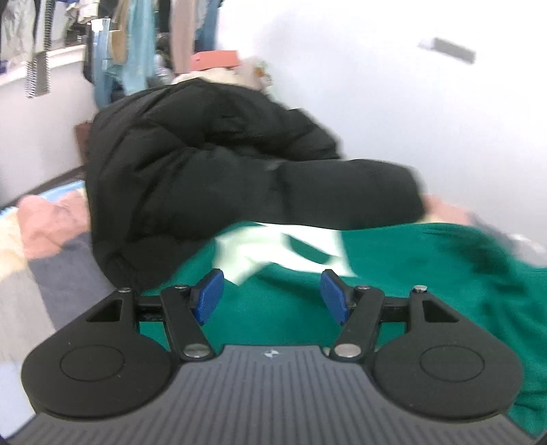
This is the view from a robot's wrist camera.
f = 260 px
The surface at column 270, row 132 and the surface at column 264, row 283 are 0.336 metres apart.
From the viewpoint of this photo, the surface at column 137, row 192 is 0.279 metres away.
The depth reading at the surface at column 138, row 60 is 0.885 metres.
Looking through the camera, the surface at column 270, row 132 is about 0.501 metres away.
